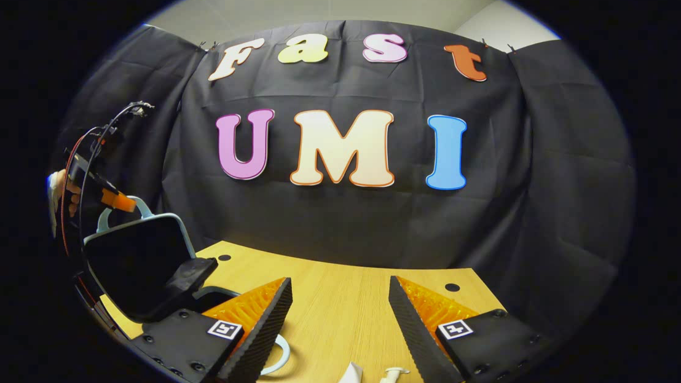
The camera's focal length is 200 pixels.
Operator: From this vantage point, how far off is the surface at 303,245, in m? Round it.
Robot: 0.74 metres
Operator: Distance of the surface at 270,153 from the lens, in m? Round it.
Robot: 0.71 metres
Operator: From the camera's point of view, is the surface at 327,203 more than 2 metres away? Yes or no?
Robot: no
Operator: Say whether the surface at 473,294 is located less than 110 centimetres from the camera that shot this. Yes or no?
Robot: yes
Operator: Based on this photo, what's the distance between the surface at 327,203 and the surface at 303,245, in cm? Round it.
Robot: 22 centimetres
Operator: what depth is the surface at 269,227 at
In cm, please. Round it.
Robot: 74 centimetres
